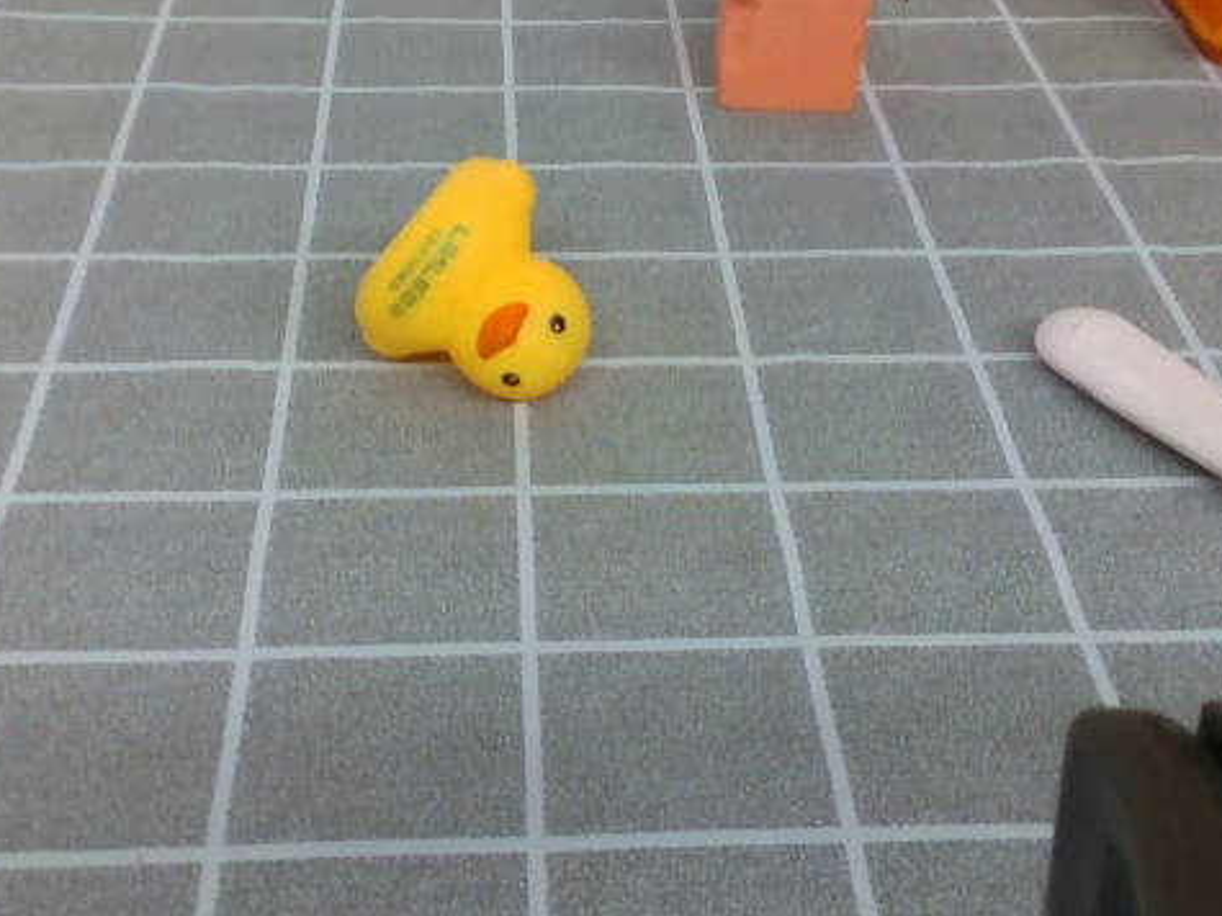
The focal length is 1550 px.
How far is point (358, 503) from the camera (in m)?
0.289
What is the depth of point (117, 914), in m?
0.225
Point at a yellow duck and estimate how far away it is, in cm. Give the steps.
Position in the image: (459, 284)
Endpoints: (408, 225), (578, 367)
Size in pixels = √((578 - 408)² + (367 - 225)²) = 222 px
Physical size ≈ 4.3 cm
Depth = focal length × physical size / size in pixels = 1550 × 4.3 / 222 = 30.0 cm
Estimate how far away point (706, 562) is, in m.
0.279
